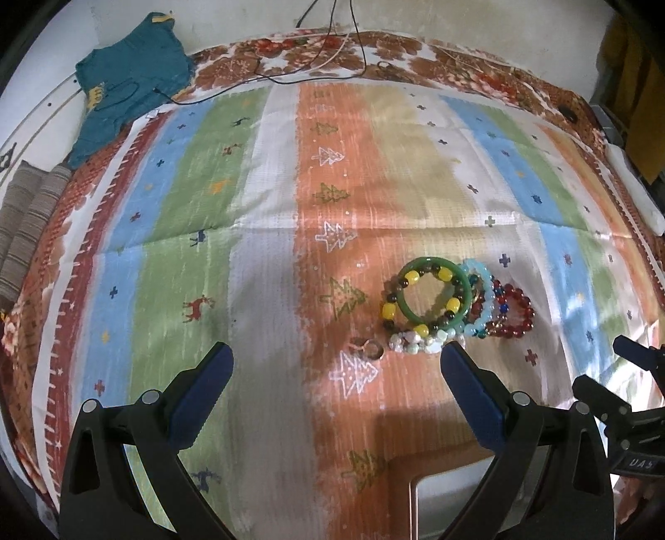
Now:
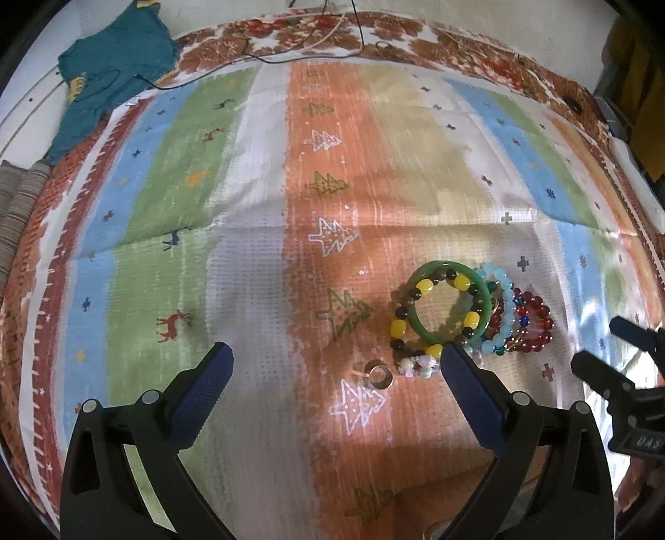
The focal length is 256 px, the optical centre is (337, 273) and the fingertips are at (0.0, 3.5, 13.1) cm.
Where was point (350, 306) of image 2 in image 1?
[349, 293]
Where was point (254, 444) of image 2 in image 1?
[263, 405]
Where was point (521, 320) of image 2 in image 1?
[501, 307]
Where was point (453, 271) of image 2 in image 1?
[437, 265]
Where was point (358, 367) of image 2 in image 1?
[355, 341]
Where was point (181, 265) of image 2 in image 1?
[206, 257]
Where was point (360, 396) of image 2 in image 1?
[355, 366]
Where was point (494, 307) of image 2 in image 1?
[475, 296]
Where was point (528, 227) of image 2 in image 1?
[511, 228]
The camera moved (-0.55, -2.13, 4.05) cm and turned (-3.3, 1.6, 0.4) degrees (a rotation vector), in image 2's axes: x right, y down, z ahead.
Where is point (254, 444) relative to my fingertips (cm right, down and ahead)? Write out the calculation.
Match in image 1: (263, 405)
Lens distortion: too large to triangulate
Depth by eye ~ 13.9 cm
Right of the camera ~ -5.6 cm
Down from the camera ~ 11.6 cm
From the fingertips = (right, down, depth) - fingertips = (-5.6, 11.6, 13.9) - (0.0, 3.5, 13.1) = (-5.6, 8.1, 0.8) cm
Between the fingers? no
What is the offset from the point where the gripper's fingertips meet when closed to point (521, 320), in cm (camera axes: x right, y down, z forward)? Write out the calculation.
Match in image 1: (501, 307)
Lens distortion: too large to triangulate
Depth by eye ~ 17.8 cm
Right of the camera ~ 16.1 cm
Down from the camera ~ 4.0 cm
From the fingertips = (right, down, depth) - fingertips = (16.1, 4.0, 17.8) - (0.0, 3.5, 13.1) = (16.1, 0.5, 4.7) cm
Between the fingers? no
